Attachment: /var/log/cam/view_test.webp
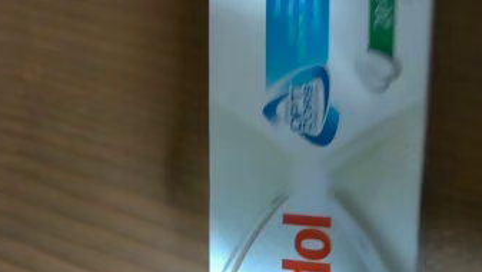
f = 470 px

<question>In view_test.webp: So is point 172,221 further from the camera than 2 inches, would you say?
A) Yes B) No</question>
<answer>A</answer>
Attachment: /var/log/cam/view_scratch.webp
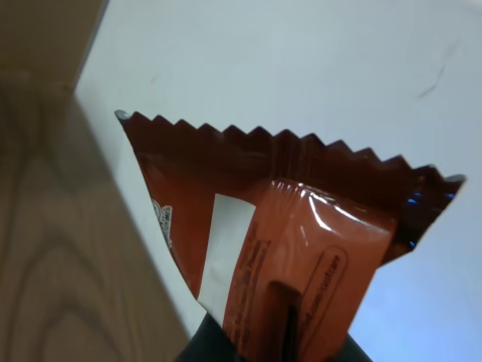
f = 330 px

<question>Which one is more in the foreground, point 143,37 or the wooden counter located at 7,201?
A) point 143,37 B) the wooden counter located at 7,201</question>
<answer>B</answer>
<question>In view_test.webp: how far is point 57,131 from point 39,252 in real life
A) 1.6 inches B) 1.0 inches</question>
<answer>A</answer>
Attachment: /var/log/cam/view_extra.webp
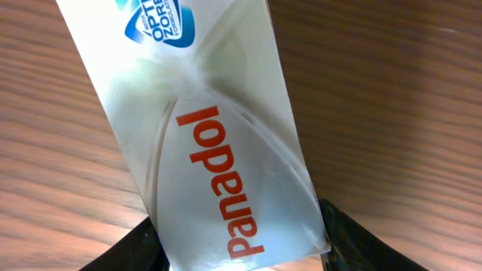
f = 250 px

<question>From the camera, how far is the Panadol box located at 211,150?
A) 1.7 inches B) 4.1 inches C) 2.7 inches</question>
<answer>C</answer>
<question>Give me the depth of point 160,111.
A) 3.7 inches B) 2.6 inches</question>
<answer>B</answer>
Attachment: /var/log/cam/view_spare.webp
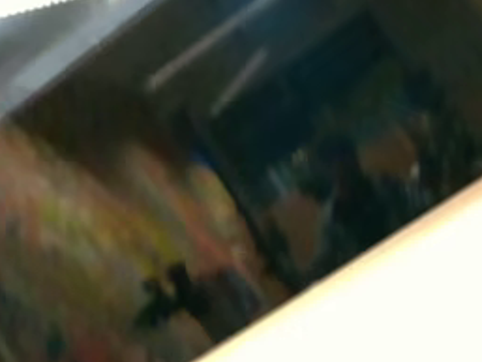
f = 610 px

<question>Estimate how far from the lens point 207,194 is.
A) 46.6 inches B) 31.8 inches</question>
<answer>B</answer>
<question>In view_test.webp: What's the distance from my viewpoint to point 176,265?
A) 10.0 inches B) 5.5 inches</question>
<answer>B</answer>
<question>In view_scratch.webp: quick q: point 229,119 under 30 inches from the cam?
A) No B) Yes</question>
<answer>B</answer>
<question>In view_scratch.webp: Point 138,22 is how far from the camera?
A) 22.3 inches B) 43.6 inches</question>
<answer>A</answer>
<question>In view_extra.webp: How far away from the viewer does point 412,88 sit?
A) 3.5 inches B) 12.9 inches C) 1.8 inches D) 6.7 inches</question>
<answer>A</answer>
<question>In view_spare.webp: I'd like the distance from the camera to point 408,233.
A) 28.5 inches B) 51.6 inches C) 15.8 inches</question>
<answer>A</answer>
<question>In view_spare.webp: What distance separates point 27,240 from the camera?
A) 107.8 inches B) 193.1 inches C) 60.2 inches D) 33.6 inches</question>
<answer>D</answer>
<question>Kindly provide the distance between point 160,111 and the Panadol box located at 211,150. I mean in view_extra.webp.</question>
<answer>0.7 inches.</answer>
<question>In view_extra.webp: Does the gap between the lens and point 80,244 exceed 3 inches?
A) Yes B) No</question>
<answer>A</answer>
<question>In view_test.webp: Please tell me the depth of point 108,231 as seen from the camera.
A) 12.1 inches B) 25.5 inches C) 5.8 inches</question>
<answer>C</answer>
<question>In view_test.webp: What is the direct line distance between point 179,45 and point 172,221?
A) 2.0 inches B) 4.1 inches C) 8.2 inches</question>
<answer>A</answer>
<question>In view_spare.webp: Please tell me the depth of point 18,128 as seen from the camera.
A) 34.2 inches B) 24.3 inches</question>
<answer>A</answer>
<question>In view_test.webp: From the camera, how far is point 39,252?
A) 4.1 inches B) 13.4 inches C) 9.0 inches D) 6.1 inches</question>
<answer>D</answer>
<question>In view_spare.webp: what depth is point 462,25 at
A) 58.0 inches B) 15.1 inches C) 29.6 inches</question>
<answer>C</answer>
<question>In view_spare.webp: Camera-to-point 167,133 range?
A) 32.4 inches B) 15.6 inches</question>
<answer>A</answer>
